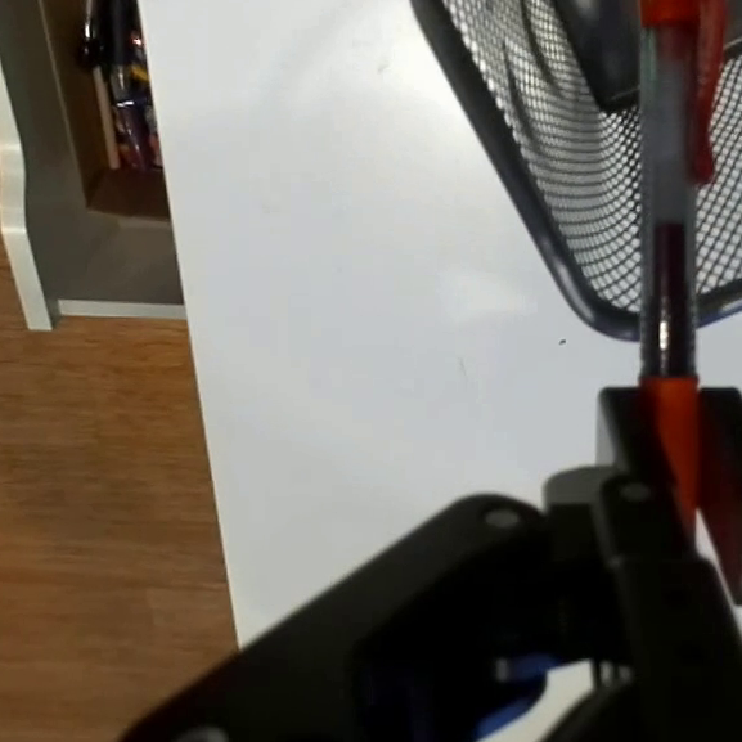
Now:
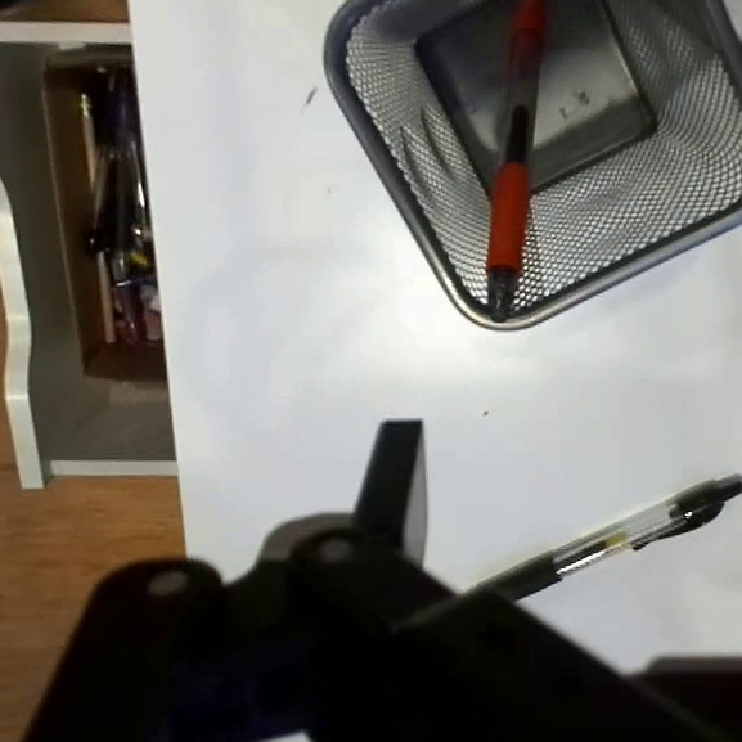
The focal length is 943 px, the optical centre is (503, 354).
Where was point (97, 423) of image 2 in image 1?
[105, 255]
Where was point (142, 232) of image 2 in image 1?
[139, 47]
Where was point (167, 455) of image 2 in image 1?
[178, 303]
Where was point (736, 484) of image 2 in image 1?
out of view
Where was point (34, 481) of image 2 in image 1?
[40, 322]
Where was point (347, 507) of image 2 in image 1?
[397, 434]
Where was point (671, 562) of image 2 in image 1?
out of view
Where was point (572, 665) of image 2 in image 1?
on the gripper
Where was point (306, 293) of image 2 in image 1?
[352, 198]
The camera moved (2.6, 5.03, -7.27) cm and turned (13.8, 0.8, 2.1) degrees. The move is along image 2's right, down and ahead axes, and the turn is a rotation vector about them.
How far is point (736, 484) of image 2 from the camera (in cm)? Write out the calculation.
In image 1: out of view, so can't triangulate
Depth by eye ≈ 40.8 cm
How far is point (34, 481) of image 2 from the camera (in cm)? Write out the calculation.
In image 1: (40, 322)
Lens distortion: small
Without the rotation = (40, 322) rotated by (-13.8, -0.8, -2.1) degrees = (16, 571)
Shift in y = 571 - 481 = 90 px
Pixels from centre = 571 - 354 = 217 px
Depth = (focal length × move down - pixels from centre × move ahead) / shift = (943 × 5.03 - 217 × (-7.27)) / 90 = (4743.29 - (-1577.59)) / 90 = 6320.88 / 90 = 70.2 cm
